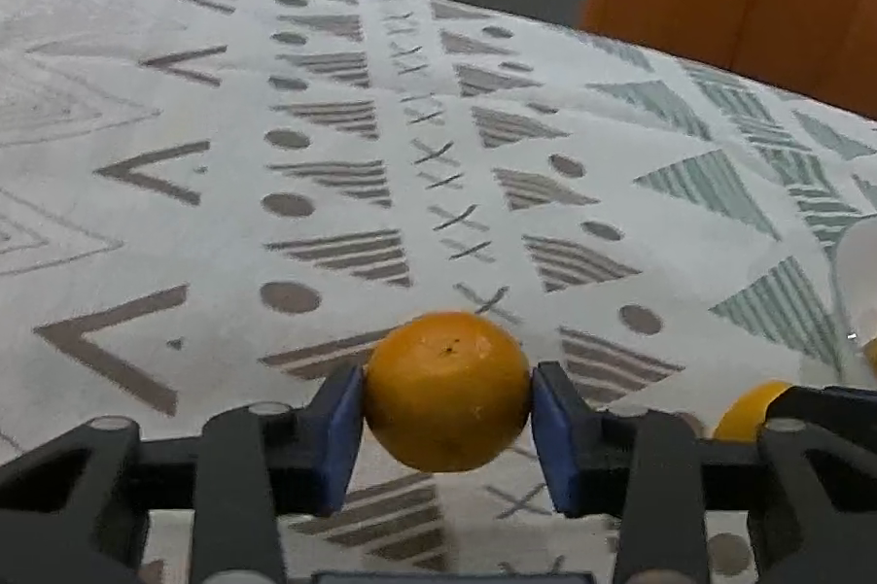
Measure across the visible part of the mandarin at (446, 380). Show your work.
Physical span ≈ 3.2 cm
Edges: (446, 312), (446, 472)
Span in pixels = 472 − 312 = 160 px
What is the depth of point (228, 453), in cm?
8.8
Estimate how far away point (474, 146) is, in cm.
31.8
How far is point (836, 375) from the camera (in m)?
0.260
